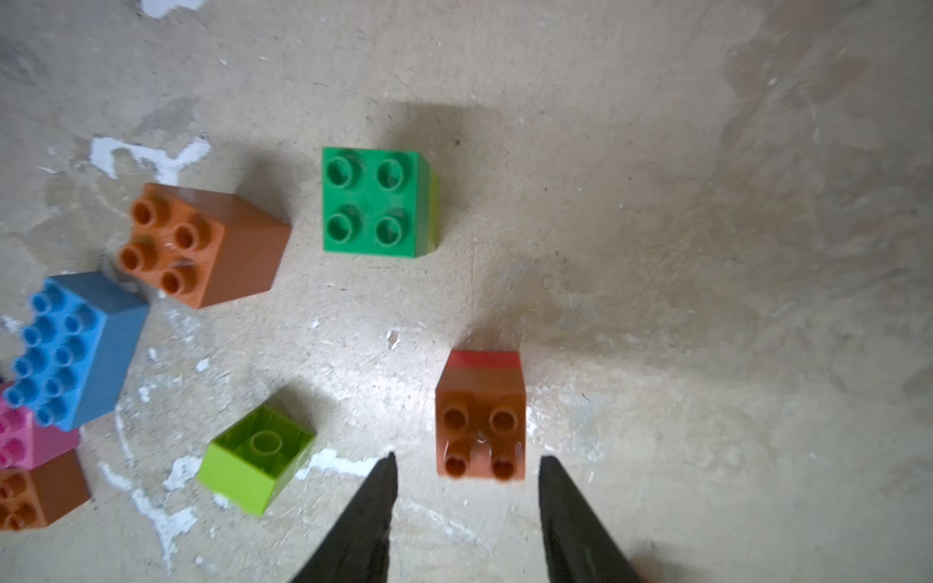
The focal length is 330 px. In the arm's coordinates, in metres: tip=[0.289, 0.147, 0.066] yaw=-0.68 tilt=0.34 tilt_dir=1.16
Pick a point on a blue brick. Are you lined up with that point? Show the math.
Blue brick: pixel (82, 334)
Spot straight below the gripper: (471, 440)
Offset right in the picture ≈ -0.176 m
Offset up in the picture ≈ 0.025 m
Picture right, in the arm's axes = (cos(yaw), sin(yaw)) = (cos(-0.68), sin(-0.68)) = (0.778, -0.629)
Picture up, in the arm's axes = (-sin(yaw), cos(yaw)) = (0.629, 0.778)
Move = offset right × picture right + offset up × picture up = -0.176 × (0.778, -0.629) + 0.025 × (0.629, 0.778) = (-0.121, 0.130) m
New position = tip + move = (0.289, 0.147) + (-0.121, 0.130) = (0.168, 0.277) m
Length of the move = √((-0.121)² + 0.130²) = 0.178 m
Lined up (within 0.02 m)? 0.178 ≥ 0.02, so no
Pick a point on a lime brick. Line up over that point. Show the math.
Lime brick: pixel (254, 458)
Spot straight below the gripper: (471, 440)
Offset right in the picture ≈ -0.093 m
Offset up in the picture ≈ -0.021 m
Picture right, in the arm's axes = (cos(yaw), sin(yaw)) = (cos(-0.68), sin(-0.68)) = (0.778, -0.629)
Picture up, in the arm's axes = (-sin(yaw), cos(yaw)) = (0.629, 0.778)
Move = offset right × picture right + offset up × picture up = -0.093 × (0.778, -0.629) + (-0.021) × (0.629, 0.778) = (-0.086, 0.042) m
New position = tip + move = (0.289, 0.147) + (-0.086, 0.042) = (0.203, 0.189) m
Length of the move = √((-0.086)² + 0.042²) = 0.096 m
Lined up before moving (within 0.02 m)? 0.096 ≥ 0.02, so no
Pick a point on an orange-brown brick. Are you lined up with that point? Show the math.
Orange-brown brick: pixel (205, 248)
Spot straight below the gripper: (471, 440)
Offset right in the picture ≈ -0.092 m
Offset up in the picture ≈ 0.062 m
Picture right, in the arm's axes = (cos(yaw), sin(yaw)) = (cos(-0.68), sin(-0.68)) = (0.778, -0.629)
Picture up, in the arm's axes = (-sin(yaw), cos(yaw)) = (0.629, 0.778)
Move = offset right × picture right + offset up × picture up = -0.092 × (0.778, -0.629) + 0.062 × (0.629, 0.778) = (-0.033, 0.106) m
New position = tip + move = (0.289, 0.147) + (-0.033, 0.106) = (0.256, 0.253) m
Length of the move = √((-0.033)² + 0.106²) = 0.111 m
Lined up (within 0.02 m)? 0.111 ≥ 0.02, so no
